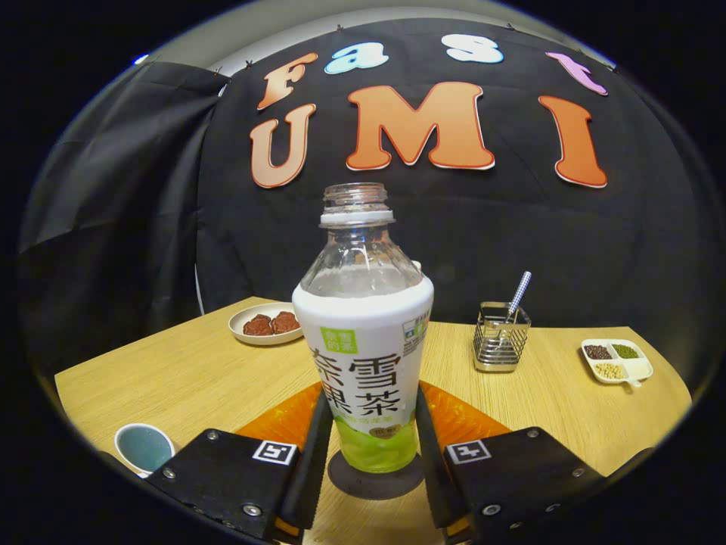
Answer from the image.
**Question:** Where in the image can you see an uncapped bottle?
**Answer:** [363, 333]

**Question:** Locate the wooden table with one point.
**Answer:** [203, 379]

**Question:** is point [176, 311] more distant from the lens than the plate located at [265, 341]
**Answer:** yes

